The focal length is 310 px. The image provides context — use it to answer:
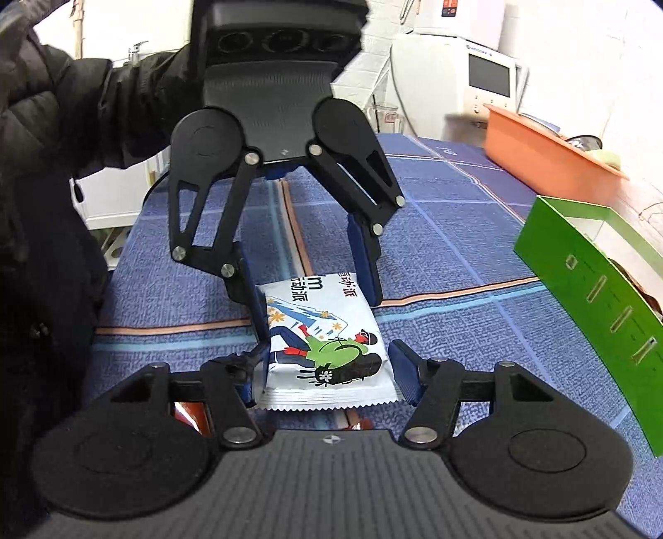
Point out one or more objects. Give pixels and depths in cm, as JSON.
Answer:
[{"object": "orange bin", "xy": [547, 149], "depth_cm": 41.0}]

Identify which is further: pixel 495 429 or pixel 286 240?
pixel 286 240

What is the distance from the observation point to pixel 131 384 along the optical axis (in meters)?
0.072

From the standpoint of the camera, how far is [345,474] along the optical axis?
1.73 inches

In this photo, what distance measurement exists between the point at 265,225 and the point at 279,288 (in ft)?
0.404

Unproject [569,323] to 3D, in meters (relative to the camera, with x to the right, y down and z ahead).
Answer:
(0.218, 0.049, 0.220)

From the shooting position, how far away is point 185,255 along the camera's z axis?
14.5cm

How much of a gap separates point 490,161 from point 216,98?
2.003 ft

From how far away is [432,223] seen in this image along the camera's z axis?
31.9 centimetres

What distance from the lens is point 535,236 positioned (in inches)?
10.36

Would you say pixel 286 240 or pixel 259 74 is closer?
pixel 259 74

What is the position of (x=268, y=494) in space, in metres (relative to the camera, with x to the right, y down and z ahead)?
(-0.010, 0.035, 0.038)

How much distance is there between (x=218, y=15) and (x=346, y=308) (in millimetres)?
160

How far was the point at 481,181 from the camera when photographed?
45.4 cm

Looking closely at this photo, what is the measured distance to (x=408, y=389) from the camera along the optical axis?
0.354 ft

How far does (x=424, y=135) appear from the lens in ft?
2.699

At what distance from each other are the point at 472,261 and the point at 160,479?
0.290 m

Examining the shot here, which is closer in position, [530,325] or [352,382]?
[352,382]
